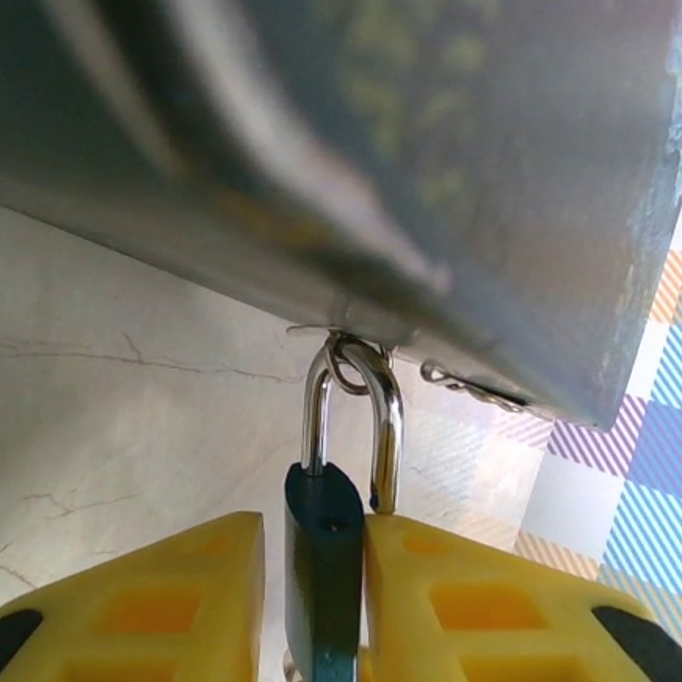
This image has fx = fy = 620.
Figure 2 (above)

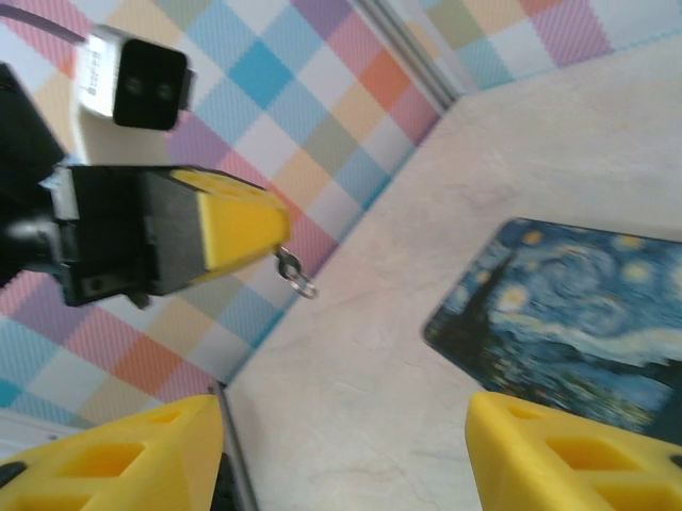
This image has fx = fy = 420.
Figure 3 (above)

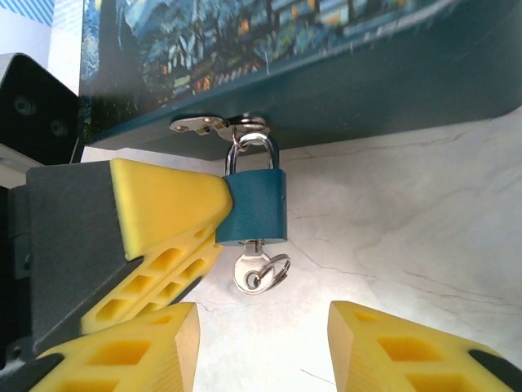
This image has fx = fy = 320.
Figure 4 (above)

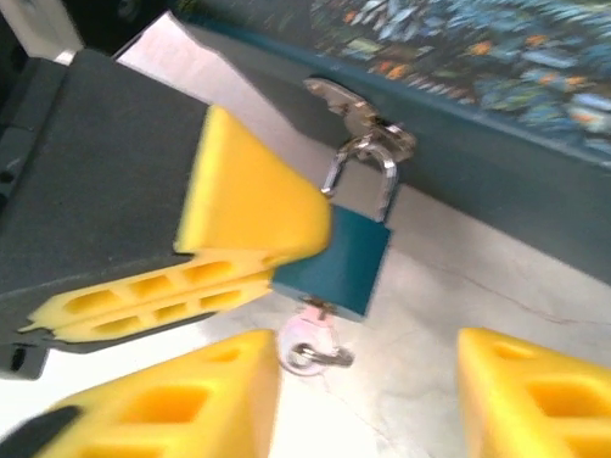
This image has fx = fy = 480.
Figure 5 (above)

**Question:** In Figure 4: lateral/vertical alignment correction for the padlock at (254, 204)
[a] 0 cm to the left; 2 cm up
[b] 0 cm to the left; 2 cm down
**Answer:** a

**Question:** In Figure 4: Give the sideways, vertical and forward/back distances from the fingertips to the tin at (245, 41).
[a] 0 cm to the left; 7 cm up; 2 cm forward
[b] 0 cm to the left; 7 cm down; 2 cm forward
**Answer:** a

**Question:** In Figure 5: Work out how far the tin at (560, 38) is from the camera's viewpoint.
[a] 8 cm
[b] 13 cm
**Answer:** a

